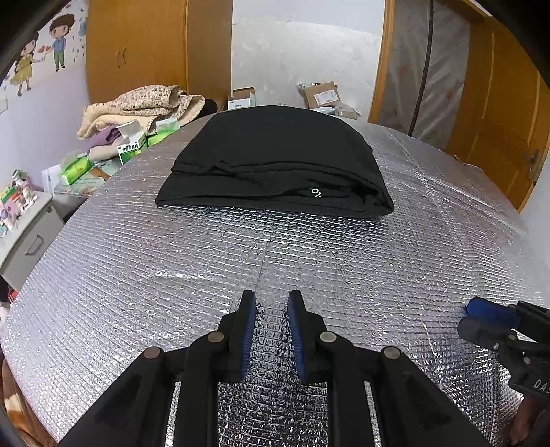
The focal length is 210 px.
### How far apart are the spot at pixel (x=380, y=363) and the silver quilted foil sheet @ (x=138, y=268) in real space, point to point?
About 16.6 cm.

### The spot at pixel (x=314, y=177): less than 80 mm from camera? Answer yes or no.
no

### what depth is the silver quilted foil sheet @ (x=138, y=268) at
Its depth is about 13.9 cm.

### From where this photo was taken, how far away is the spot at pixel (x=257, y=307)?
Its depth is about 12.6 cm.

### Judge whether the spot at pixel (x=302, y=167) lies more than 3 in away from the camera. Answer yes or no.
yes

